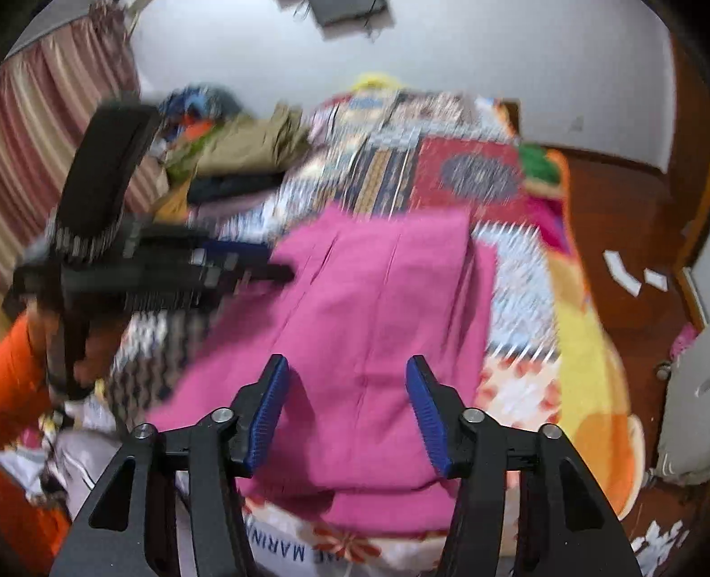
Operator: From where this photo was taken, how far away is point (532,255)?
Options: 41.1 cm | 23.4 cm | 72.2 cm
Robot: 23.4 cm
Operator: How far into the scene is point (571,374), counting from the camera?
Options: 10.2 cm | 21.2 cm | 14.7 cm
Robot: 14.7 cm
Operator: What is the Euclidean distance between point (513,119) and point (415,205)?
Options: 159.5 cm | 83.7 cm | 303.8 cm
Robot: 83.7 cm
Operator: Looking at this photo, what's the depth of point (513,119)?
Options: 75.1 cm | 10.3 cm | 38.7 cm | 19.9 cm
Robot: 75.1 cm
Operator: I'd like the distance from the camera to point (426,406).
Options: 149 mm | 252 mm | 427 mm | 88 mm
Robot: 88 mm
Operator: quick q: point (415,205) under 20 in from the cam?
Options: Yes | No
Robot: Yes
